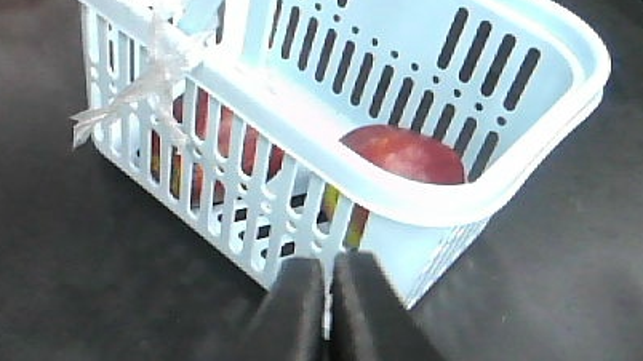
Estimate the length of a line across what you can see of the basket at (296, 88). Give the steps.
Real span ≈ 28.5 cm
Opposite edges: (95, 145), (569, 11)
Span in pixels = √((569 − 95)² + (145 − 11)²) = 493 px
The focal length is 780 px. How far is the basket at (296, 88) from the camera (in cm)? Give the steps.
Depth = focal length × real span / span in pixels = 780 × 28.5 / 493 = 45.1 cm
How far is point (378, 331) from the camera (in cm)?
9.1
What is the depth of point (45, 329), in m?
0.403
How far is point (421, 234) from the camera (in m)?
0.347
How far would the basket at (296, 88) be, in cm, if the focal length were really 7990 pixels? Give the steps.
Depth = focal length × real span / span in pixels = 7990 × 28.5 / 493 = 461.9 cm
